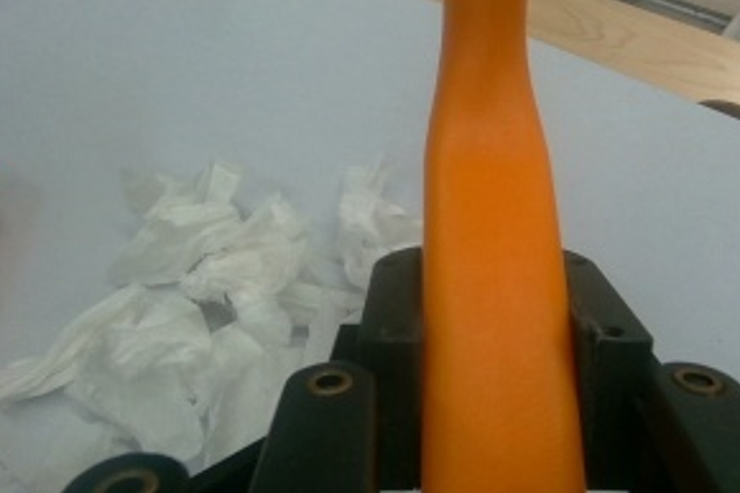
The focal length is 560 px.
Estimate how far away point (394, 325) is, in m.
0.081
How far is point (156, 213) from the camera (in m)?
0.198
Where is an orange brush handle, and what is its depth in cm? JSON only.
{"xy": [503, 471], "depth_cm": 7.3}
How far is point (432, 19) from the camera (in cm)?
31.3
